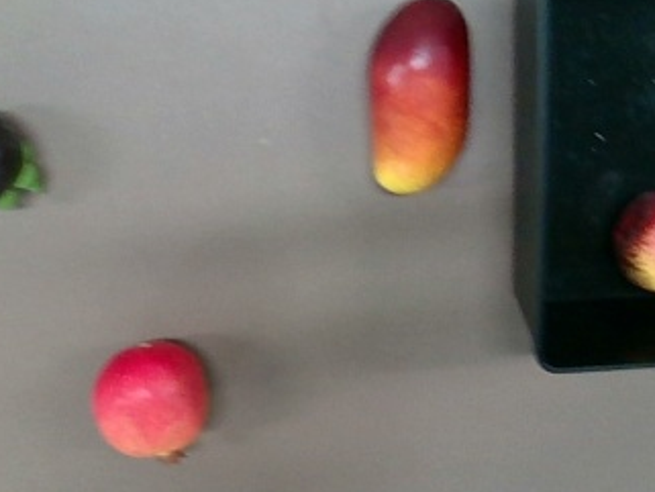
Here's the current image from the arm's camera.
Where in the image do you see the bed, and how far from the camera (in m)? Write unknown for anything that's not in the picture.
unknown
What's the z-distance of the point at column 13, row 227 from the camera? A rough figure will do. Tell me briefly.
Roughly 0.55 meters.
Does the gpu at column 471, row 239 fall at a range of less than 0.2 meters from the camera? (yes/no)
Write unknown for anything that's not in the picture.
unknown
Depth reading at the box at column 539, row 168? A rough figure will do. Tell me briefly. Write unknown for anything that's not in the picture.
0.44 meters from the camera.
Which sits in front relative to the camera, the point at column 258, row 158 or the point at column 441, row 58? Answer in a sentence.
That's the point at column 441, row 58.
